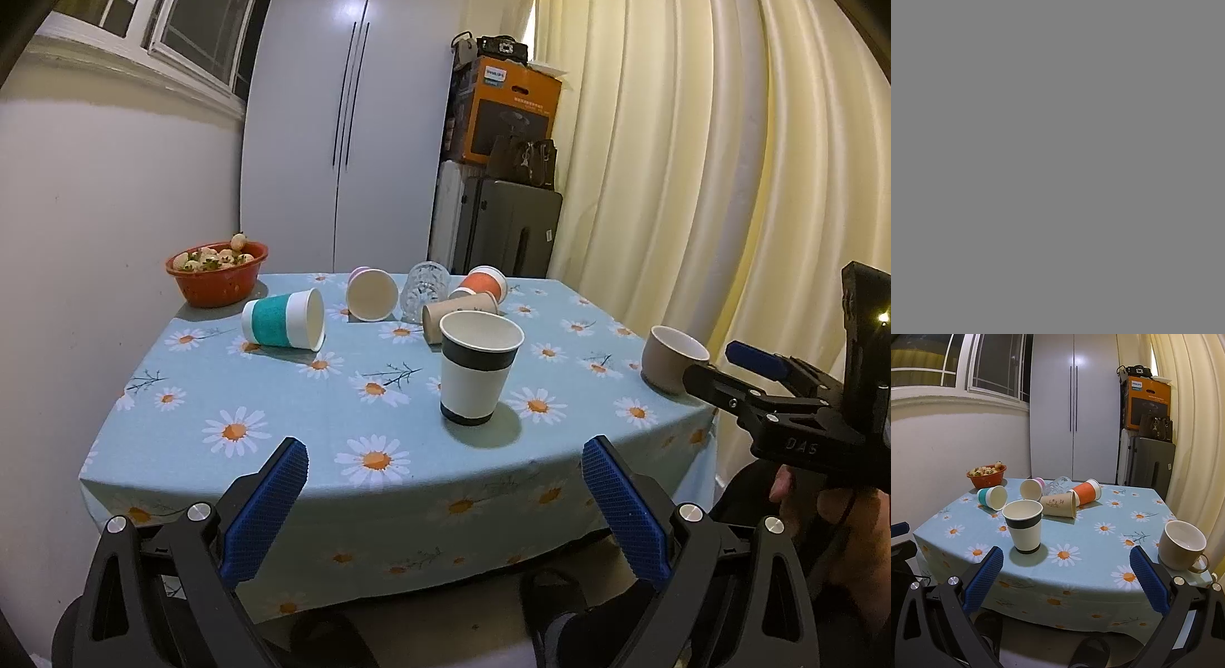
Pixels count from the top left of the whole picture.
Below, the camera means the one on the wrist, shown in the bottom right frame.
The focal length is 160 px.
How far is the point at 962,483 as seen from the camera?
34.77 inches

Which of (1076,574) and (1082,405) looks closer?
(1076,574)

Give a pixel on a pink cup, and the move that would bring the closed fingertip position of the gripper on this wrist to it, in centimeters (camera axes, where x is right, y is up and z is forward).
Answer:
(1032,489), offset (-9.1, 7.7, 38.0)

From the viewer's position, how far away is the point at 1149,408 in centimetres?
108.4

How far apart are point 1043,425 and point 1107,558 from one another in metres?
1.703

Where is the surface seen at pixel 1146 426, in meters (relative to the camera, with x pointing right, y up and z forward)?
(0.730, 0.624, 1.054)

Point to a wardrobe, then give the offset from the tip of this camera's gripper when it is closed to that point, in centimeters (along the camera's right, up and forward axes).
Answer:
(1073,411), offset (15.7, 101.9, 138.8)

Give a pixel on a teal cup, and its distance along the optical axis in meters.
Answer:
(992, 498), 0.438 meters

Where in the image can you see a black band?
(1024,526)

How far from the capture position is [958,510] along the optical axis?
46.7 cm

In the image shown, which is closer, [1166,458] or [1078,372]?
[1166,458]

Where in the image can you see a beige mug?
(1181, 545)

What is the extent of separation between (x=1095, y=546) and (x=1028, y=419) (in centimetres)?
180.2

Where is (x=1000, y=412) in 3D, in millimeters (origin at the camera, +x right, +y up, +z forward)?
(-501, 772, 1150)

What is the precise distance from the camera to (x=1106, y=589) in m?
0.220

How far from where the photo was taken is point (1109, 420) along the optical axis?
1476mm

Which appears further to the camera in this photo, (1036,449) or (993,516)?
(1036,449)

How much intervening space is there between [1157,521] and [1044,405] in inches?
66.38

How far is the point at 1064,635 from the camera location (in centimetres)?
43.6

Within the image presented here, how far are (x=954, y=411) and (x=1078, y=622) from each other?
44.19 inches

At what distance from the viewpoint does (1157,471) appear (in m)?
1.101

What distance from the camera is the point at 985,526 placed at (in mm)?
388

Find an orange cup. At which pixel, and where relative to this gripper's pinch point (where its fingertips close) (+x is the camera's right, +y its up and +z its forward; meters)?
[1087,493], offset (0.080, 0.062, 0.336)
